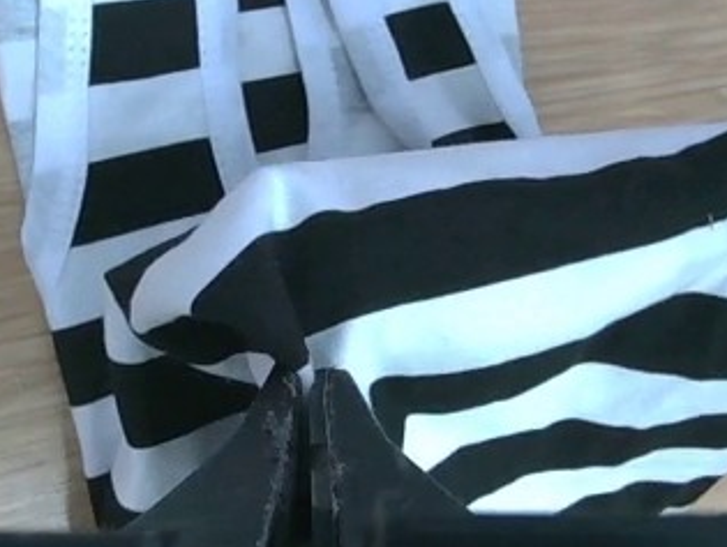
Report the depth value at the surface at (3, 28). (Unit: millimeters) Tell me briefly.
Looks like 218 mm.
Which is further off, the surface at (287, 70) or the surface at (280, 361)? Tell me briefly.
My answer is the surface at (287, 70).
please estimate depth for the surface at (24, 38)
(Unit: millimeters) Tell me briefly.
The surface at (24, 38) sits about 220 mm away.
